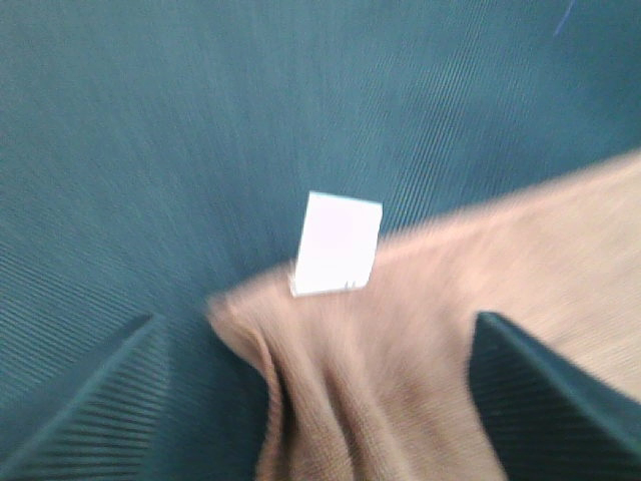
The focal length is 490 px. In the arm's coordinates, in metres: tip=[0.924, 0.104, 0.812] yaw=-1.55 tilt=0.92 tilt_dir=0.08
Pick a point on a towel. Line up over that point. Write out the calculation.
Towel: at (364, 366)
Going straight down, the gripper lands at: (329, 413)
Offset right in the picture ≈ 0.013 m
Offset up in the picture ≈ 0.017 m
Picture right, in the arm's axes = (cos(yaw), sin(yaw)) = (cos(-1.55), sin(-1.55)) = (0.021, -1.000)
Picture up, in the arm's axes = (-sin(yaw), cos(yaw)) = (1.000, 0.021)
Move = offset right × picture right + offset up × picture up = 0.013 × (0.021, -1.000) + 0.017 × (1.000, 0.021) = (0.017, -0.013) m
Target = tip + move = (0.924, 0.104) + (0.017, -0.013) = (0.941, 0.091) m
Distance to move = √(0.017² + (-0.013)²) = 0.021 m
Lined up already (within 0.02 m)? 0.021 ≥ 0.02, so no
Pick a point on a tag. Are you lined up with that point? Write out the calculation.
Tag: at (339, 237)
Going straight down, the gripper lands at: (329, 413)
Offset right in the picture ≈ 0.006 m
Offset up in the picture ≈ 0.074 m
Picture right, in the arm's axes = (cos(yaw), sin(yaw)) = (cos(-1.55), sin(-1.55)) = (0.021, -1.000)
Picture up, in the arm's axes = (-sin(yaw), cos(yaw)) = (1.000, 0.021)
Move = offset right × picture right + offset up × picture up = 0.006 × (0.021, -1.000) + 0.074 × (1.000, 0.021) = (0.074, -0.004) m
Target = tip + move = (0.924, 0.104) + (0.074, -0.004) = (0.998, 0.100) m
Distance to move = √(0.074² + (-0.004)²) = 0.074 m
Lined up (within 0.02 m)? 0.074 ≥ 0.02, so no
